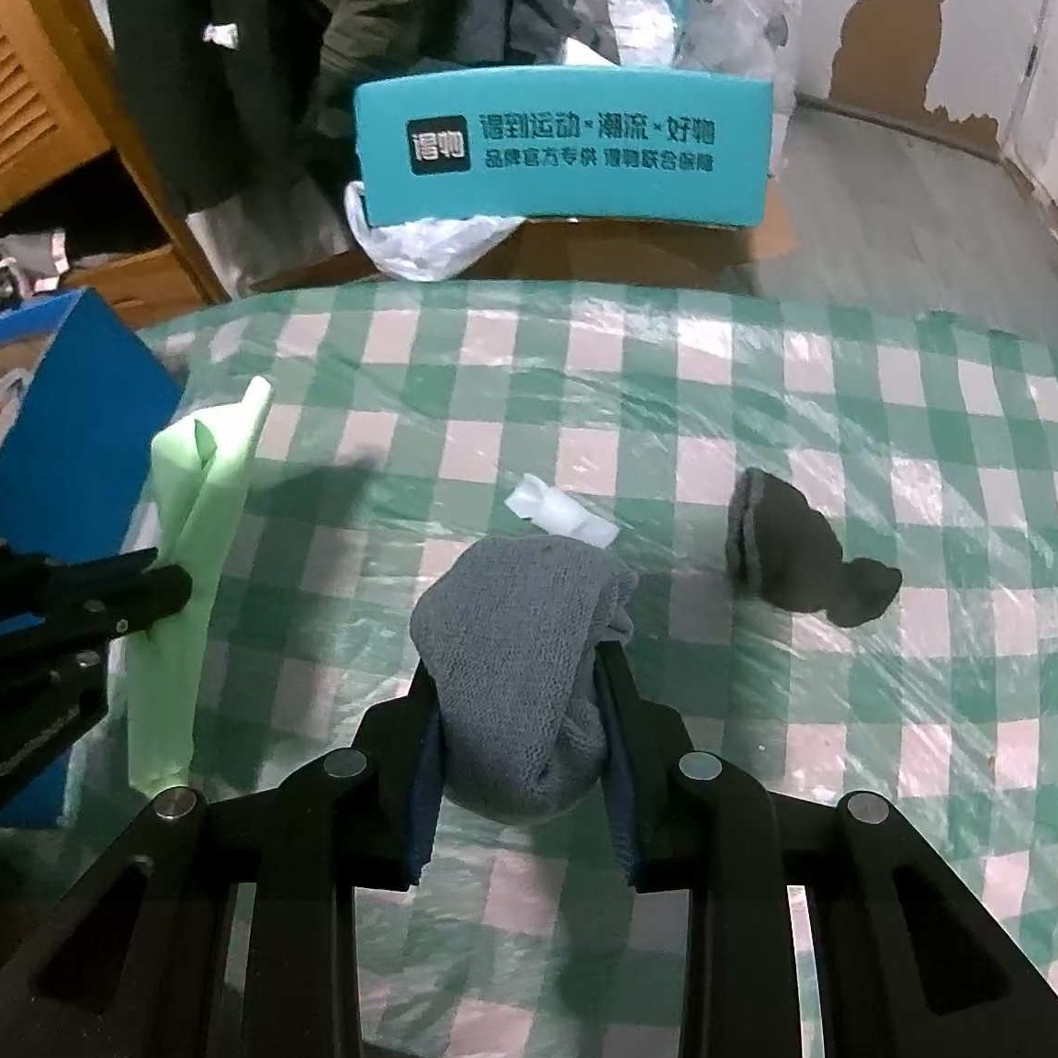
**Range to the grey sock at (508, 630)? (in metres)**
0.100

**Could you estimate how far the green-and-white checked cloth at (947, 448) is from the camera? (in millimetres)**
250

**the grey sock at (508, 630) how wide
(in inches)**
1.3

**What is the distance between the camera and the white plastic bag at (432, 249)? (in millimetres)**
447

